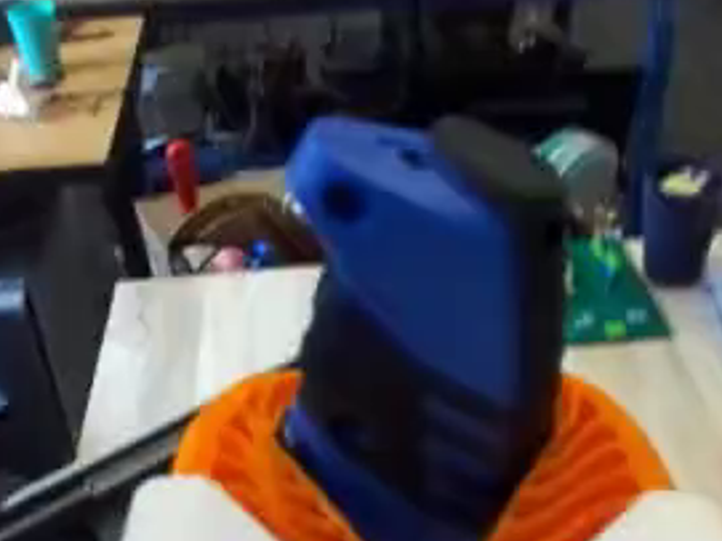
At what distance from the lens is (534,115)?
2.31 metres

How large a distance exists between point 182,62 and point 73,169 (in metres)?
1.56

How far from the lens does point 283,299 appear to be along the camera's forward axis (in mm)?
912

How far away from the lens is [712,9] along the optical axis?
3.98 metres

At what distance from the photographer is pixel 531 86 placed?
7.656ft

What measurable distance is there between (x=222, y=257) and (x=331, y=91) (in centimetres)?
182.1

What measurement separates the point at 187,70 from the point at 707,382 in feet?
7.77

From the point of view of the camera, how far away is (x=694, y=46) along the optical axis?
3.66m

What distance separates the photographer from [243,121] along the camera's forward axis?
294.6 centimetres

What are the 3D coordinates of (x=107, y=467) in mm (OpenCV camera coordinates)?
(-76, 59, 293)

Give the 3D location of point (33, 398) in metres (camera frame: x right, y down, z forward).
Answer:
(-0.531, 0.209, 1.598)

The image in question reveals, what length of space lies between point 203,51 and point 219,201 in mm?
1940

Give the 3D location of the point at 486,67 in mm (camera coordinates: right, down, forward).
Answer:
(309, -495, 2418)

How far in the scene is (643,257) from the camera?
917 mm

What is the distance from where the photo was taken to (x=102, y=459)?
0.29 m

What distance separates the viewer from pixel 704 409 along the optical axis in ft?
2.44

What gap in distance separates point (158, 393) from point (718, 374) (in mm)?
460
